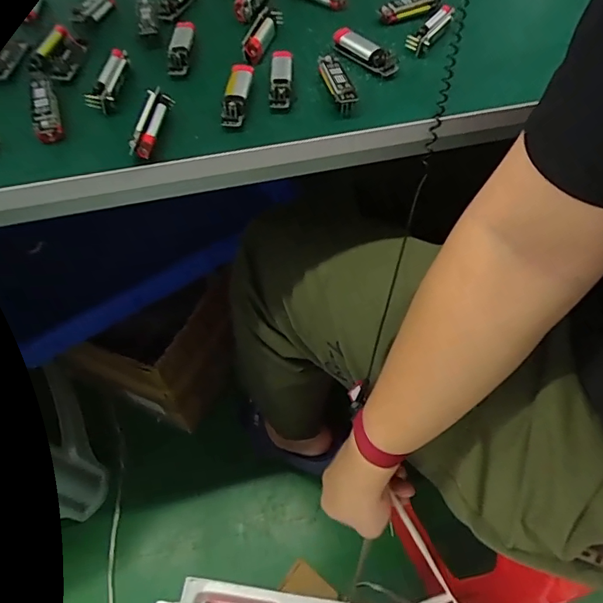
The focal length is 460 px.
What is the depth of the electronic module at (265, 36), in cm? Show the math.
Opposite edges: (275, 9), (245, 61)
Actual size: about 5.3 cm
Size in the image = sqrt((275 - 245)^2 + (61 - 9)^2) = 60 px
Distance = focal length * actual size / size in the image = 460 * 5.3 / 60 = 40.6 cm
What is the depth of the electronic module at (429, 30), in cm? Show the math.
Opposite edges: (408, 50), (455, 8)
Actual size: about 5.7 cm
Size in the image = sqrt((455 - 408)^2 + (50 - 8)^2) = 63 px
Distance = focal length * actual size / size in the image = 460 * 5.7 / 63 = 41.6 cm
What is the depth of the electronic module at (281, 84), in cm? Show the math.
Opposite edges: (282, 50), (279, 111)
Actual size: about 4.9 cm
Size in the image = sqrt((282 - 279)^2 + (111 - 50)^2) = 61 px
Distance = focal length * actual size / size in the image = 460 * 4.9 / 61 = 37.0 cm
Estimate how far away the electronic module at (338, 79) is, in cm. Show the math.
Opposite edges: (320, 57), (350, 109)
Actual size: about 4.9 cm
Size in the image = sqrt((350 - 320)^2 + (109 - 57)^2) = 60 px
Distance = focal length * actual size / size in the image = 460 * 4.9 / 60 = 37.6 cm
